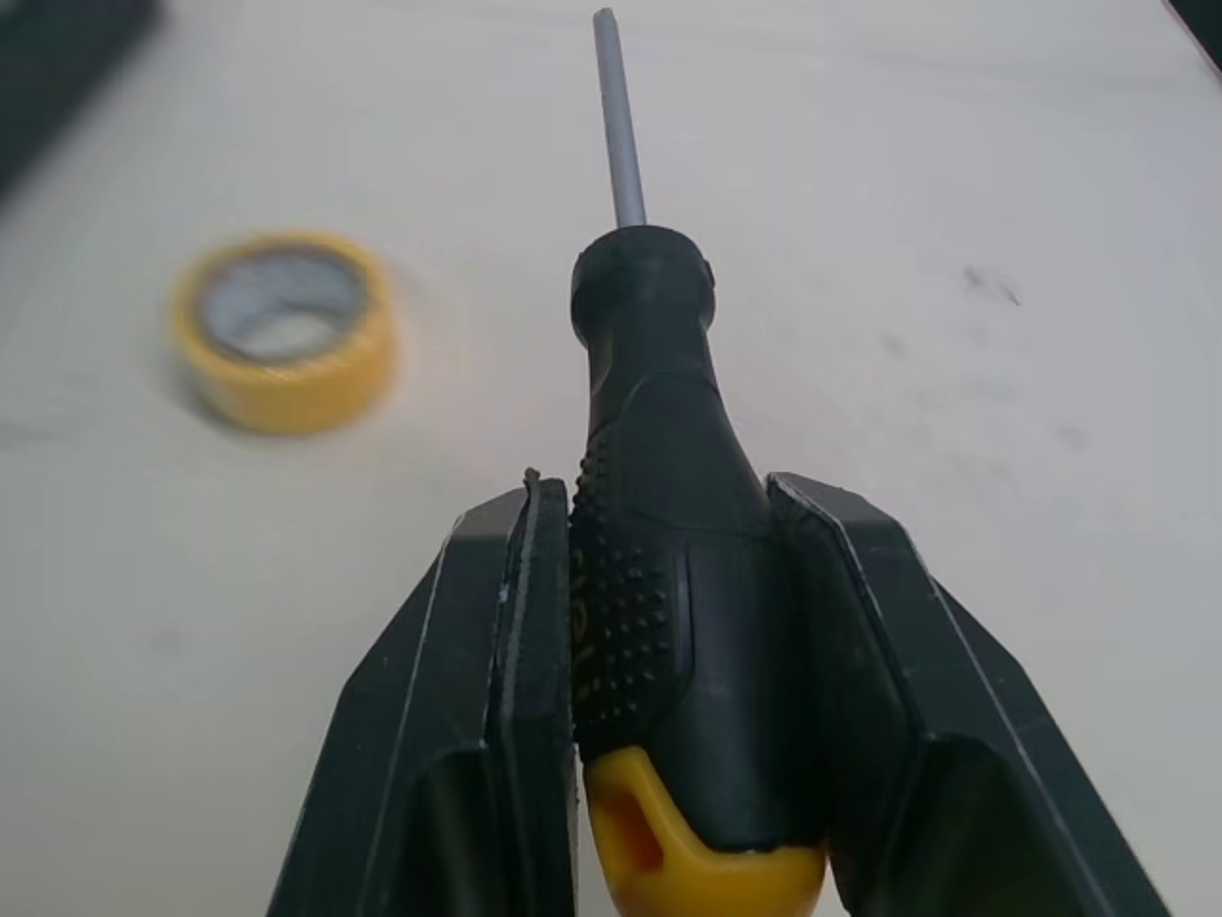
1. How broad is the tape roll?
4.5 cm
2. ok so the tape roll and the yellow tester screwdriver, which one is further away from the camera in this shot
the tape roll
3. how far is it the yellow tester screwdriver at [690, 639] to the tape roll at [281, 316]
14.3 cm
